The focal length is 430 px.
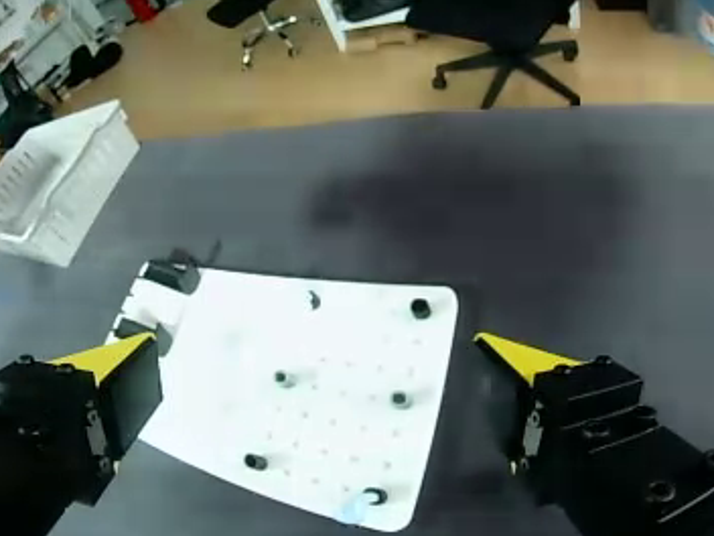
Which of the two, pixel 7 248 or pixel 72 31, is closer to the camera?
pixel 7 248

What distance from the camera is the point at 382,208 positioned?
0.344 metres

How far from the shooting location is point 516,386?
0.294 feet

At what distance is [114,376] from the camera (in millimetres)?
80

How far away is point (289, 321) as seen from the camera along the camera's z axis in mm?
309

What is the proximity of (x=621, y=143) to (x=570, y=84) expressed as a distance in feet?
4.233

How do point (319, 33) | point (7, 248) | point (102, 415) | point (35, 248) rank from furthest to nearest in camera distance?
1. point (319, 33)
2. point (7, 248)
3. point (35, 248)
4. point (102, 415)

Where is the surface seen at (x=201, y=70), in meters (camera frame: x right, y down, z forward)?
(-0.990, -1.239, 2.400)

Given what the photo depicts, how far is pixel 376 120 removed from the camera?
0.408 meters

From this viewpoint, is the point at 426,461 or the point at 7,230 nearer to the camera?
the point at 426,461

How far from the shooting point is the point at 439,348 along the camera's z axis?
26.2cm

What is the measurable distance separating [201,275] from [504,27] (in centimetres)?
108.6

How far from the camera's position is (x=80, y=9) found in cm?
357.4

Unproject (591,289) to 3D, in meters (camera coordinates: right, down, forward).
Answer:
(0.151, 0.019, 0.250)

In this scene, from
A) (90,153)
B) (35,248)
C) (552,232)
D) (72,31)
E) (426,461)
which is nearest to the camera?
(426,461)

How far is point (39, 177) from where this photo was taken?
638 mm

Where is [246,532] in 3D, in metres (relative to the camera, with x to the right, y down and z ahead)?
(-0.067, 0.177, 0.237)

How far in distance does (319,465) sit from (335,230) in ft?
0.608

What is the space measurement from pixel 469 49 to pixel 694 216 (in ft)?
5.443

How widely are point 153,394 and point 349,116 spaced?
1.663 m

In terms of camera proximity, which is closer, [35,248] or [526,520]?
[526,520]

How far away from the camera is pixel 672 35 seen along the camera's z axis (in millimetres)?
1263

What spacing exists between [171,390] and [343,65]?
1.871m
